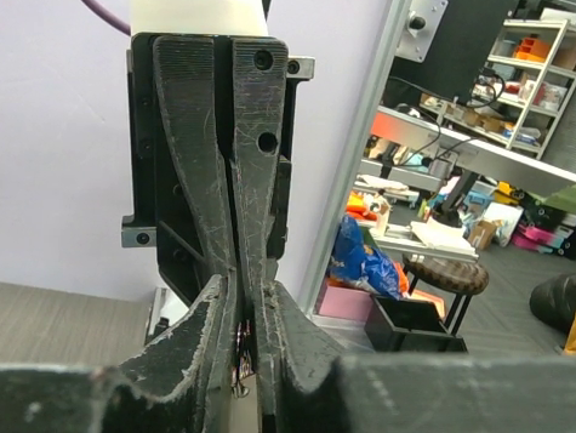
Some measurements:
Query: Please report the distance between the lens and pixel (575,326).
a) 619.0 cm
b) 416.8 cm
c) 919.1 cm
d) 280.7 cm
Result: d) 280.7 cm
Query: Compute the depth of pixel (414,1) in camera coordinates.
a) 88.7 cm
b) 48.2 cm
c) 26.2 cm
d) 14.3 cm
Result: a) 88.7 cm
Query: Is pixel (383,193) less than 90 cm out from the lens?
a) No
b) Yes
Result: a) No
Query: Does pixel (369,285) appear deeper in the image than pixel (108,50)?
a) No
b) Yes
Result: b) Yes
